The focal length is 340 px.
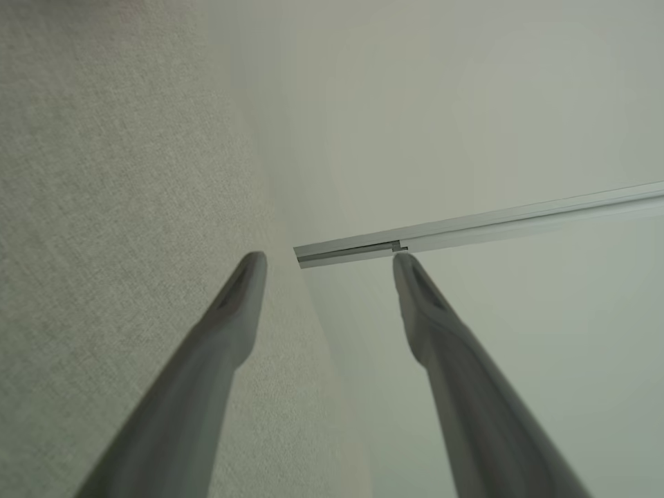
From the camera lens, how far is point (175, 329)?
0.199 metres

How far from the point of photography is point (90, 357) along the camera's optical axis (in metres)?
0.150

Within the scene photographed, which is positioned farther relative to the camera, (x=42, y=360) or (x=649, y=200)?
(x=649, y=200)

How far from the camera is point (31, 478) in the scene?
0.122 metres

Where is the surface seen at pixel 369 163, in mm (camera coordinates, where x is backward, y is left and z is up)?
(-657, -75, 168)

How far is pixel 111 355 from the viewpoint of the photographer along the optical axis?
15.9 cm

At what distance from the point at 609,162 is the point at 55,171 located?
78.8cm

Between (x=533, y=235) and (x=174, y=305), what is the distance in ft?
2.263

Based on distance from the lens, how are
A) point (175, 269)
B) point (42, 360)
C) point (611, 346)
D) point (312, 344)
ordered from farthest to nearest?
point (611, 346) > point (312, 344) > point (175, 269) > point (42, 360)

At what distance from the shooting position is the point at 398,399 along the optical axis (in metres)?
0.919

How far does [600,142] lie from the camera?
1.905 ft

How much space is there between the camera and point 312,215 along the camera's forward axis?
28.38 inches

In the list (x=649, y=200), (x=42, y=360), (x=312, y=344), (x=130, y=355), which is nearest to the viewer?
(x=42, y=360)

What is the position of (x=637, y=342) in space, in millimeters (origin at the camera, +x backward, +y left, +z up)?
(-703, -668, -206)

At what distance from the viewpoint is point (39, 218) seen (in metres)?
0.138

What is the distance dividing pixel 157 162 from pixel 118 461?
7.61 inches

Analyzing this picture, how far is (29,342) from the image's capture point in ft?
0.422

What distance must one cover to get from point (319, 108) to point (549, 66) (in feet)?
1.321

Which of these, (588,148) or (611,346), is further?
(611,346)

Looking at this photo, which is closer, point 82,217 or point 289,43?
point 82,217

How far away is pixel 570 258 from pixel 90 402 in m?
0.800

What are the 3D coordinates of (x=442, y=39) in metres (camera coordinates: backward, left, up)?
(-0.549, -0.187, 0.354)

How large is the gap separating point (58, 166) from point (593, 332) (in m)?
0.940
